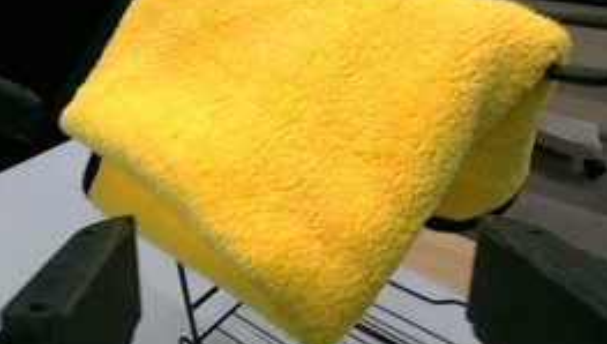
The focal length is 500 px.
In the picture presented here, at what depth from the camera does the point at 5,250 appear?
0.475 m

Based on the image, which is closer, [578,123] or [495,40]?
[495,40]

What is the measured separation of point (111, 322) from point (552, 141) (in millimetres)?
1839

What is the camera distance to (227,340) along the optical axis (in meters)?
0.386

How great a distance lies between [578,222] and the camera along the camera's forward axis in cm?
147.3

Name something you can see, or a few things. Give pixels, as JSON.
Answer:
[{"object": "towel", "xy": [315, 132]}]

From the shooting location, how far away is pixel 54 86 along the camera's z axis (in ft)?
4.985

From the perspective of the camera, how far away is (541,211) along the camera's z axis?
4.997ft

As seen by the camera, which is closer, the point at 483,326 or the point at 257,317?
the point at 483,326

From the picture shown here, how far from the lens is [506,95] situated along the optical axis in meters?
0.134

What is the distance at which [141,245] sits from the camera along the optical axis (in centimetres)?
48.4

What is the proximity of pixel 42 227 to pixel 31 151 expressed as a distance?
128.6 centimetres

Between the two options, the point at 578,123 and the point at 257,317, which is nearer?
the point at 257,317

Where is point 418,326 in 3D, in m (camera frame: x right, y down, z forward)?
(0.092, 0.124, 0.401)

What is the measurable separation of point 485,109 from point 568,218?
154.1 cm

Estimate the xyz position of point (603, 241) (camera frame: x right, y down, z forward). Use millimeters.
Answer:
(805, 190, 1409)

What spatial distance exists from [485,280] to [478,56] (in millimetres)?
61

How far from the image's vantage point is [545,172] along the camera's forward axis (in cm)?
169.5
